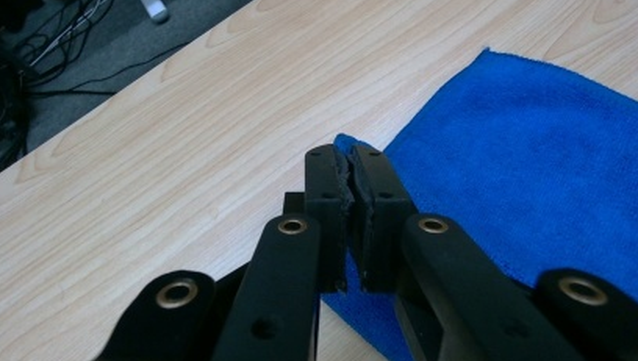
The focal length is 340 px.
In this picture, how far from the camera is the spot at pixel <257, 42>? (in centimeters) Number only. 24.5
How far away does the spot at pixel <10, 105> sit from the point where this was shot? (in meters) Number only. 1.159
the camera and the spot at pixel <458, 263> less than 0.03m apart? No.
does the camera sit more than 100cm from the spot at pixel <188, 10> Yes.
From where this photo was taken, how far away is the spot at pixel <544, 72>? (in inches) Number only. 7.1
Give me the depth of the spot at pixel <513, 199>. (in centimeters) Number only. 16.3
